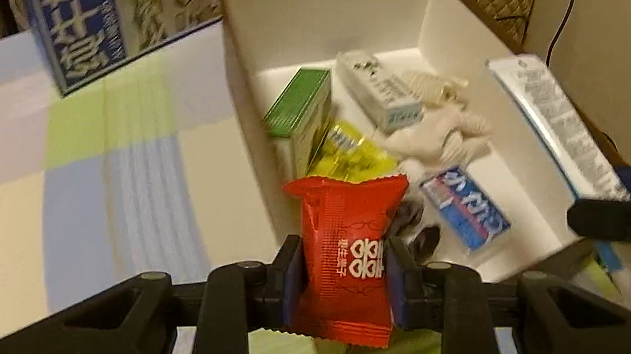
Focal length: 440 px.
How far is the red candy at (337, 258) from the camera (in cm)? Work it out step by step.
Actual size ≈ 5.7 cm
Edges: (328, 339), (346, 181)
Apparent size = √((346 − 328)² + (339 − 181)²) = 159 px
Depth = focal length × actual size / apparent size = 440 × 5.7 / 159 = 15.8 cm
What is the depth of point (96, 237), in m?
0.329
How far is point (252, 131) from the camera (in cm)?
34.4
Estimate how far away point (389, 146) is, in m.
0.413
